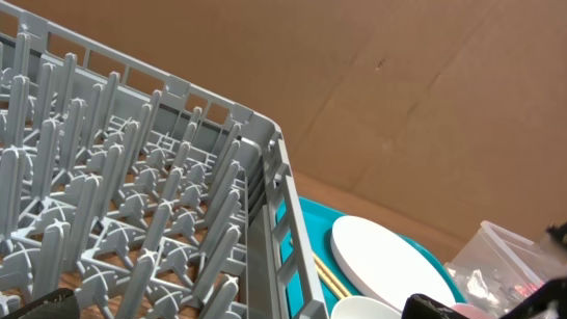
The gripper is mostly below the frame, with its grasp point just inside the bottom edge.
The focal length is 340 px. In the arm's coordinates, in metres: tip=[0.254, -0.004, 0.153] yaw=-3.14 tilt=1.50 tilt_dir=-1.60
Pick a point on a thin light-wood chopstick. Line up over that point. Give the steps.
Thin light-wood chopstick: at (341, 287)
Where the gripper would land: below the image
Error right in the image: about 0.195 m
Error up in the image: about 0.211 m
Image right, in the arm's axes = (cos(yaw), sin(yaw)) = (cos(-3.14), sin(-3.14)) = (-1.000, -0.002)
Image up, in the arm's axes = (-sin(yaw), cos(yaw)) = (0.002, -1.000)
Move = error right * image right + error up * image up = 0.195 * (-1.000, -0.002) + 0.211 * (0.002, -1.000) = (-0.195, -0.211) m
New position = tip + move = (0.254, -0.004) + (-0.195, -0.211) = (0.059, -0.215) m
Distance to move = sqrt((-0.195)^2 + (-0.211)^2) = 0.287 m
Lined up before the move (within 0.02 m)? 0.287 >= 0.02, so no
